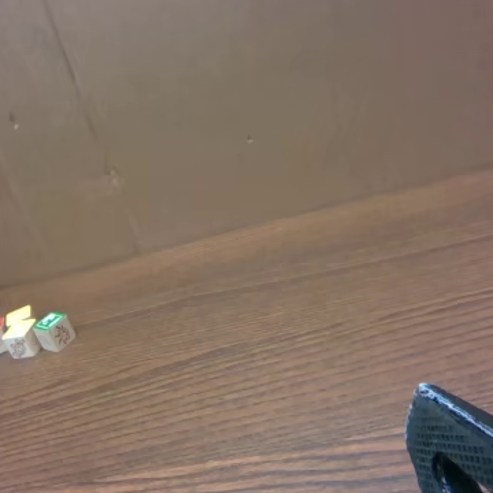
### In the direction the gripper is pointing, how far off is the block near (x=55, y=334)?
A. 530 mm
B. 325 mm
B

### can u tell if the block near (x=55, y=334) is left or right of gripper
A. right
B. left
B

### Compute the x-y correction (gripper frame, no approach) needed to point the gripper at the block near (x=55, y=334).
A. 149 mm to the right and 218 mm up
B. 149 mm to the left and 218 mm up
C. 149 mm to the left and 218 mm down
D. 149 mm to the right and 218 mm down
C

